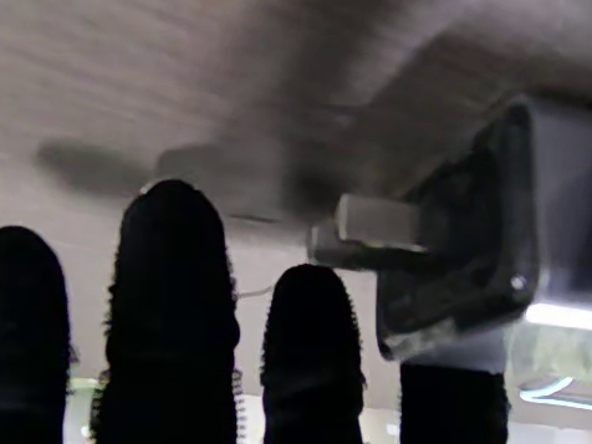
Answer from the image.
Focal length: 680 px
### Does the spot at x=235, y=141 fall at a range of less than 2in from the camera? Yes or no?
No

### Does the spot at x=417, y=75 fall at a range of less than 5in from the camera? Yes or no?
Yes

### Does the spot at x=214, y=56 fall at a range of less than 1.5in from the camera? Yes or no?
No

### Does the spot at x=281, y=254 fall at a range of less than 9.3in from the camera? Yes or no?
Yes

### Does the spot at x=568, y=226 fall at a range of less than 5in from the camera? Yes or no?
Yes

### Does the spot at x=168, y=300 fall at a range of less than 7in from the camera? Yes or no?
Yes

